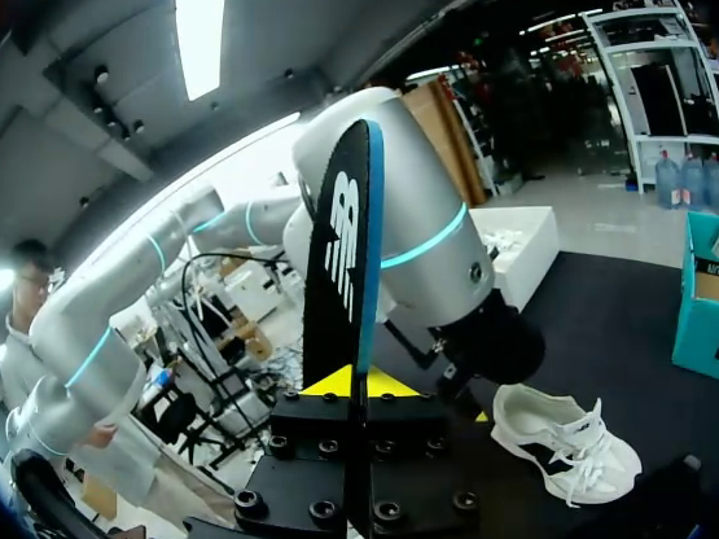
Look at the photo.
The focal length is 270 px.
From where the picture was taken, the surface at (542, 258) is about 1.9 feet away.
Along the camera's viewing axis, the surface at (176, 286) is 4.8 feet out.
Between the surface at (542, 258) and the surface at (191, 385), the distance is 8.4 feet.
